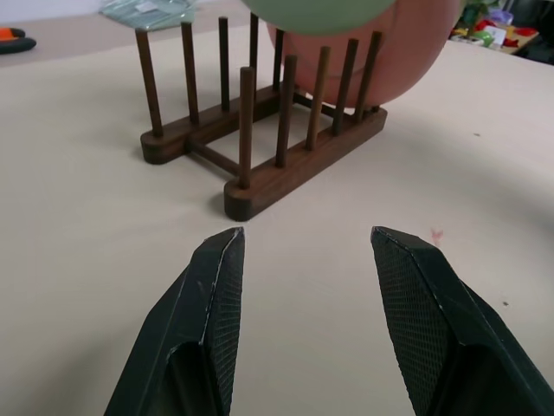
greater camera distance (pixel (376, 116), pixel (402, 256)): pixel (376, 116)
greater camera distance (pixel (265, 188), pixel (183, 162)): pixel (183, 162)
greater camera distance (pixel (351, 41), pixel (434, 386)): pixel (351, 41)
